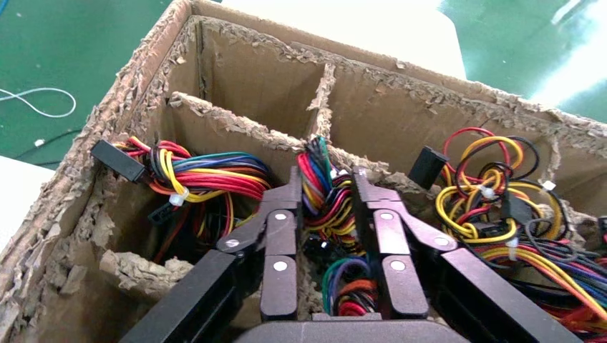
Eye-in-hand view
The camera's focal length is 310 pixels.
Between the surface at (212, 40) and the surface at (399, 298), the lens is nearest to the surface at (399, 298).
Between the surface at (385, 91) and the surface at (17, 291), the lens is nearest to the surface at (17, 291).
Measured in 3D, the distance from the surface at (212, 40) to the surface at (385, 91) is 130 mm.
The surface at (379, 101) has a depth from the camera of 243 mm.
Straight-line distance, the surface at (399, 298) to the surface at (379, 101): 192 mm.
